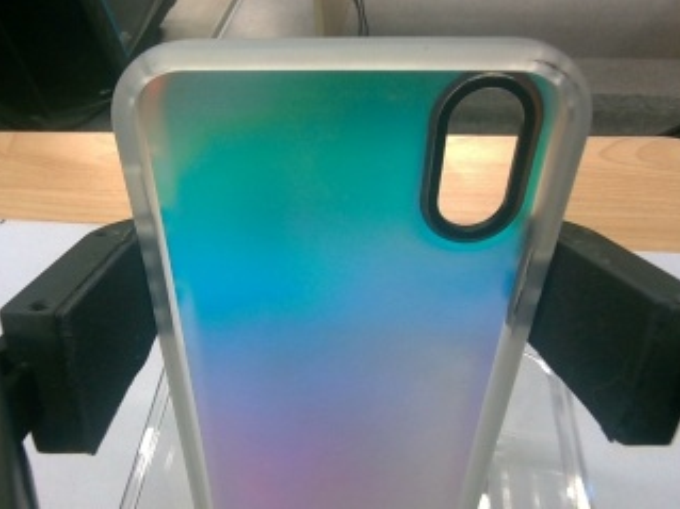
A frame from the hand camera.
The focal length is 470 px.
The photo places pixel x=22, y=286 at a depth of 22.6 cm.
Pixel x=651, y=111 appears at a camera distance of 139.6 cm.
Seen from the camera, pixel x=565, y=416 lies at a depth of 18.0 cm.
Pixel x=666, y=209 sits 26.6 cm from the camera.
From the lens, pixel x=561, y=45 is about 162.2 cm away.
The depth at pixel x=13, y=143 is 32.9 cm.
From the lens, pixel x=284, y=24 is about 169.8 cm away.
